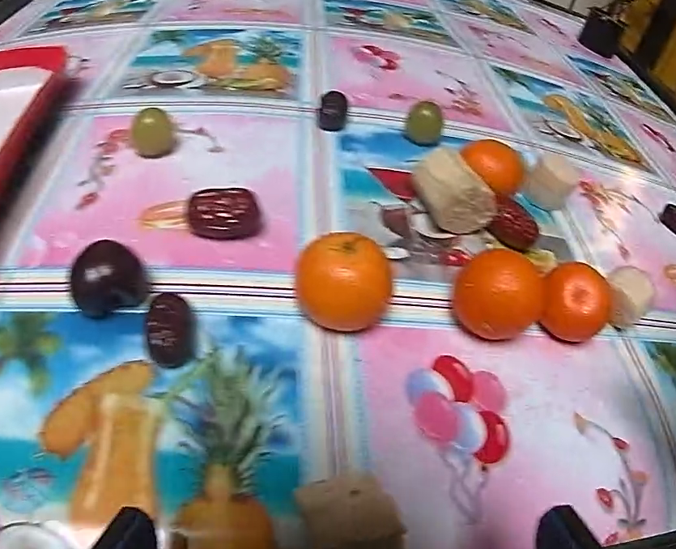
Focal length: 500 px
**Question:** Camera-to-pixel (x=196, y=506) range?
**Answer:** 0.133m

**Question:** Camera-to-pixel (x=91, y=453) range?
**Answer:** 0.138m

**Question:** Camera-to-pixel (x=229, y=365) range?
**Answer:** 0.169m

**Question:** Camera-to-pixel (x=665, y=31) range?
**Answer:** 1.223m

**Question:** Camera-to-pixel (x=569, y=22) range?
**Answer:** 0.665m

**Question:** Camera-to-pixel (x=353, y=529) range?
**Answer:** 0.111m

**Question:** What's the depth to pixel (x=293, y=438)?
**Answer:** 0.154m

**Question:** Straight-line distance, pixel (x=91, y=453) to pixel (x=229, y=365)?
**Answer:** 0.057m

